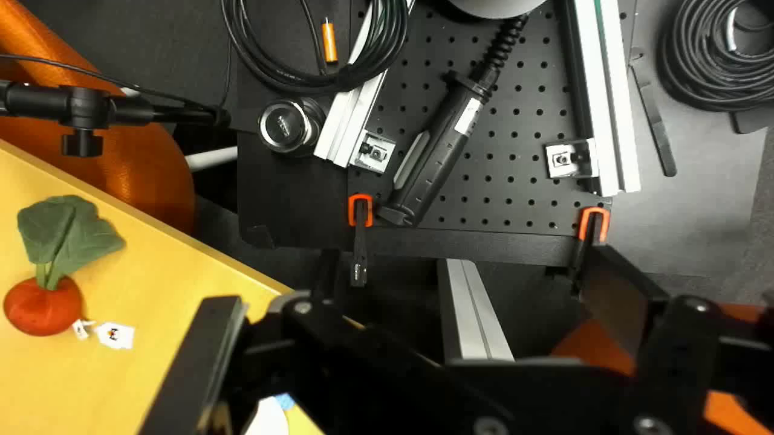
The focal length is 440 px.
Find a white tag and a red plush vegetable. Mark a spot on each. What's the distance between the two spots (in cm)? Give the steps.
White tag: at (117, 334), depth ≈ 61.3 cm
Red plush vegetable: at (41, 310), depth ≈ 55.8 cm
Gap across the image ≈ 7.6 cm
Depth gap = 61.3 − 55.8 = 5.5 cm
Distance = √(gap across the image² + depth gap²) = √(7.6² + 5.5²) = 9.4 cm
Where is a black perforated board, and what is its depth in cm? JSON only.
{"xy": [500, 197], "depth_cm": 55.8}
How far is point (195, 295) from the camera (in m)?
0.591
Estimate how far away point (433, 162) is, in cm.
52.1
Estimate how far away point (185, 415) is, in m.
0.079
